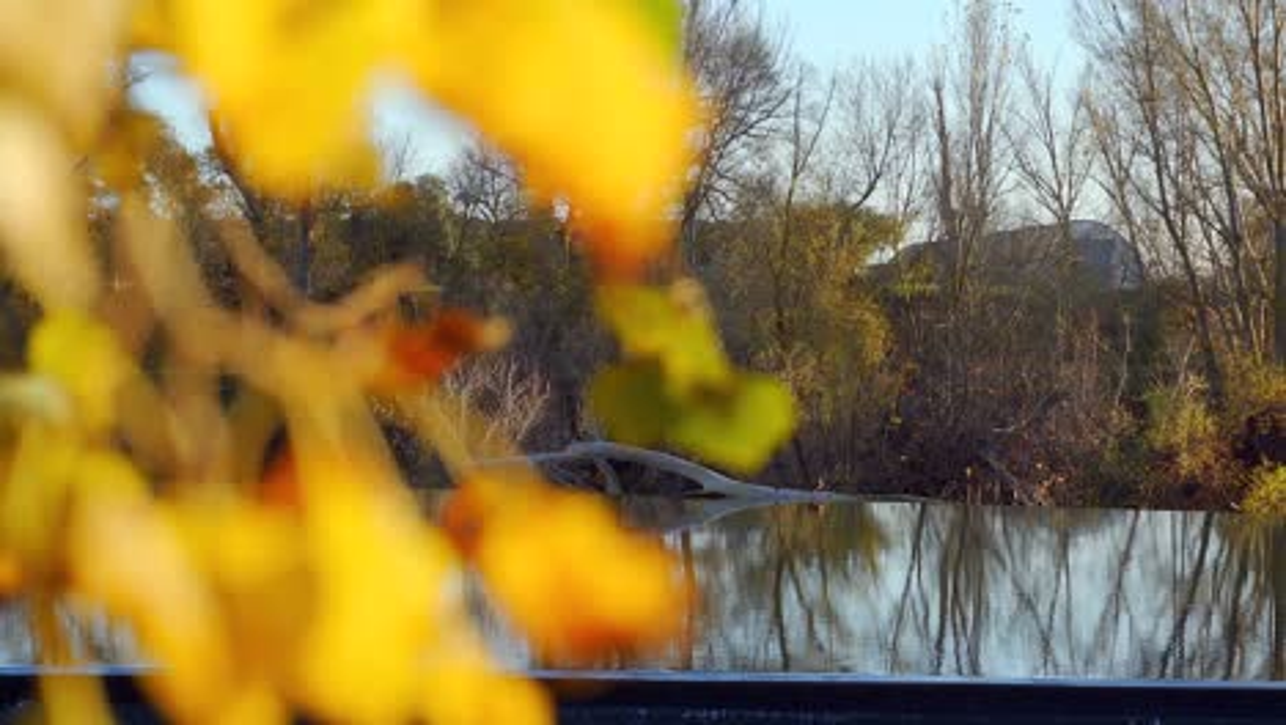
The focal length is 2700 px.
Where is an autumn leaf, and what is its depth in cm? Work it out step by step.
Pixel: (435, 347)
Edges: (377, 380), (501, 322)
Size in pixels = sqrt((501 - 377)^2 + (380 - 322)^2) = 137 px
Physical size: about 3.9 cm
Distance = focal length * physical size / size in pixels = 2700 * 3.9 / 137 = 76.9 cm
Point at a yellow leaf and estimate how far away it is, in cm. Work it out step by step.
Pixel: (581, 580)
Edges: (482, 536), (680, 624)
Size in pixels = sqrt((680 - 482)^2 + (624 - 536)^2) = 217 px
Physical size: about 6.1 cm
Distance = focal length * physical size / size in pixels = 2700 * 6.1 / 217 = 75.9 cm
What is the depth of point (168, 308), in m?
0.74
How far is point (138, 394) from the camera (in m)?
0.73
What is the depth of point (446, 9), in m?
0.72
